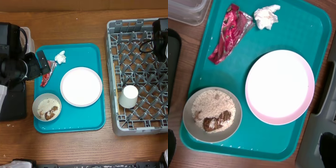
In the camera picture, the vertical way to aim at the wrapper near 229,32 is up.
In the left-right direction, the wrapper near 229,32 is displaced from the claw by 4.0 cm to the left.
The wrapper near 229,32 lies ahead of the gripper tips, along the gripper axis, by 27.5 cm.
